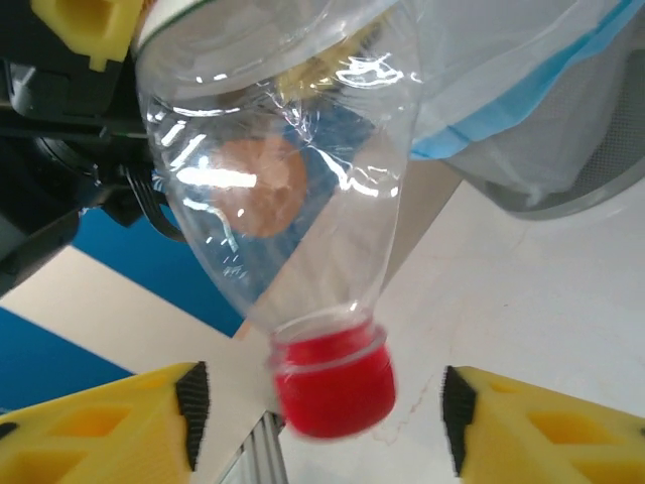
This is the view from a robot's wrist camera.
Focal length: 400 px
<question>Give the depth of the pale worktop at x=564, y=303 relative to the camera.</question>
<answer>The depth is 337 millimetres.</answer>
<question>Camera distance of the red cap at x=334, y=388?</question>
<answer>Looks like 94 millimetres.</answer>
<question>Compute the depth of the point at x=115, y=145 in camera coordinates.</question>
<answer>161 millimetres.</answer>
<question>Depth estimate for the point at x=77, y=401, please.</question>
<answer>That's 71 millimetres.</answer>
